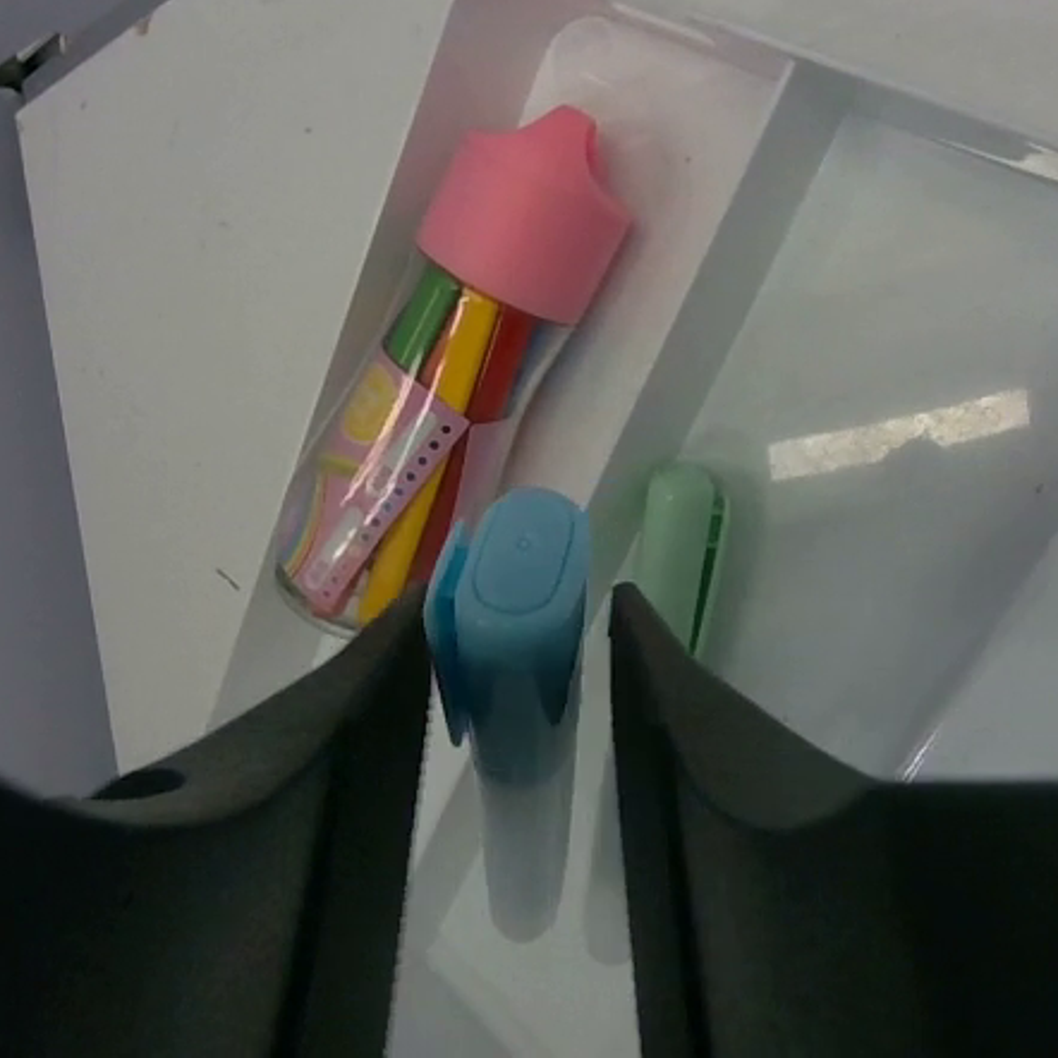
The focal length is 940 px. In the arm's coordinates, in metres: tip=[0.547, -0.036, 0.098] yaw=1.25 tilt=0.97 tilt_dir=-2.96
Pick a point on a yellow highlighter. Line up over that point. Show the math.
Yellow highlighter: pixel (463, 345)
Spot straight below the gripper: (697, 597)
Gap right in the picture ~ -0.045 m
Gap up in the picture ~ 0.054 m
Picture right, in the arm's axes = (cos(yaw), sin(yaw)) = (cos(1.25), sin(1.25)) = (0.315, 0.949)
Picture up, in the arm's axes = (-sin(yaw), cos(yaw)) = (-0.949, 0.315)
Move = gap right * picture right + gap up * picture up = -0.045 * (0.315, 0.949) + 0.054 * (-0.949, 0.315) = (-0.065, -0.026) m
New position = tip + move = (0.547, -0.036) + (-0.065, -0.026) = (0.482, -0.062) m
Length of the move = sqrt((-0.065)**2 + (-0.026)**2) = 0.070 m
Lined up already (within 0.02 m)? 0.070 >= 0.02, so no
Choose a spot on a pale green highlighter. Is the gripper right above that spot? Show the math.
Pale green highlighter: pixel (680, 549)
Spot straight below the gripper: (697, 597)
Gap right in the picture ~ -0.002 m
Gap up in the picture ~ 0.011 m
Picture right, in the arm's axes = (cos(yaw), sin(yaw)) = (cos(1.25), sin(1.25)) = (0.315, 0.949)
Picture up, in the arm's axes = (-sin(yaw), cos(yaw)) = (-0.949, 0.315)
Move = gap right * picture right + gap up * picture up = -0.002 * (0.315, 0.949) + 0.011 * (-0.949, 0.315) = (-0.011, 0.002) m
New position = tip + move = (0.547, -0.036) + (-0.011, 0.002) = (0.536, -0.034) m
Length of the move = sqrt((-0.011)**2 + 0.002**2) = 0.011 m
Lined up (within 0.02 m)? 0.011 < 0.02, so yes
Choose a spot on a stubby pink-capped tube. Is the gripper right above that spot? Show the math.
Stubby pink-capped tube: pixel (527, 226)
Spot straight below the gripper: (697, 597)
Gap right in the picture ~ -0.027 m
Gap up in the picture ~ 0.078 m
Picture right, in the arm's axes = (cos(yaw), sin(yaw)) = (cos(1.25), sin(1.25)) = (0.315, 0.949)
Picture up, in the arm's axes = (-sin(yaw), cos(yaw)) = (-0.949, 0.315)
Move = gap right * picture right + gap up * picture up = -0.027 * (0.315, 0.949) + 0.078 * (-0.949, 0.315) = (-0.083, -0.001) m
New position = tip + move = (0.547, -0.036) + (-0.083, -0.001) = (0.464, -0.037) m
Length of the move = sqrt((-0.083)**2 + (-0.001)**2) = 0.083 m
Lined up (within 0.02 m)? 0.083 >= 0.02, so no
